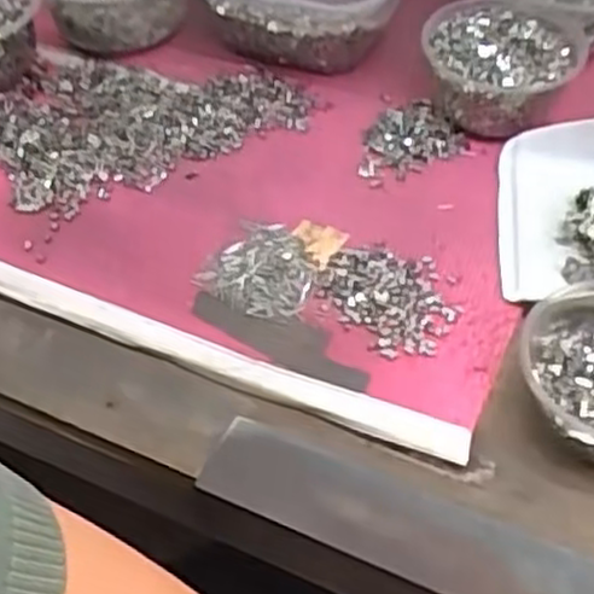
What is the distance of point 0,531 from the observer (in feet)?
0.944

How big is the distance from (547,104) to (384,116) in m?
0.116

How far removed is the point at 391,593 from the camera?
46.5cm

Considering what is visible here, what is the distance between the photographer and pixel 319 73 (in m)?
0.708

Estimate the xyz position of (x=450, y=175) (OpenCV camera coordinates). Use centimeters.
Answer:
(10.7, -8.4, 62.7)

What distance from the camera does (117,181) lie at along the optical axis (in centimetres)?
63.4

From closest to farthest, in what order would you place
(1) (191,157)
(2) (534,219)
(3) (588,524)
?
1. (3) (588,524)
2. (2) (534,219)
3. (1) (191,157)

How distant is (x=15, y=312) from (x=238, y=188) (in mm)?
170

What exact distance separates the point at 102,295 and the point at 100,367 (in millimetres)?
48

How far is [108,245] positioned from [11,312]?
0.074 metres

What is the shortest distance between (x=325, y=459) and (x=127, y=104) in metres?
0.334

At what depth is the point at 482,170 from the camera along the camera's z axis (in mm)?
631

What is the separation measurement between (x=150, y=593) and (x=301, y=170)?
14.34 inches

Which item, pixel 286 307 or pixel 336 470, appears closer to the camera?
pixel 336 470

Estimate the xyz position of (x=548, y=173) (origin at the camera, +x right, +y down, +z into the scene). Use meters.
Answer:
(0.169, -0.083, 0.604)

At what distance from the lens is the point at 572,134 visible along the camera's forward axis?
1.998 ft

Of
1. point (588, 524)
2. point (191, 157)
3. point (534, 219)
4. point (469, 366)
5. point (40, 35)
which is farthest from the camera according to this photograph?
point (40, 35)

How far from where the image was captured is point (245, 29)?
0.712 metres

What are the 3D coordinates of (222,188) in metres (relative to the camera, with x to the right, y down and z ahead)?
(-0.051, -0.075, 0.628)

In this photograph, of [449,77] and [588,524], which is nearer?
[588,524]

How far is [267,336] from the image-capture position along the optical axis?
1.777 ft

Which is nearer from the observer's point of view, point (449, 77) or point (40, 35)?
point (449, 77)

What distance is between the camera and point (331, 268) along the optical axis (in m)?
0.570
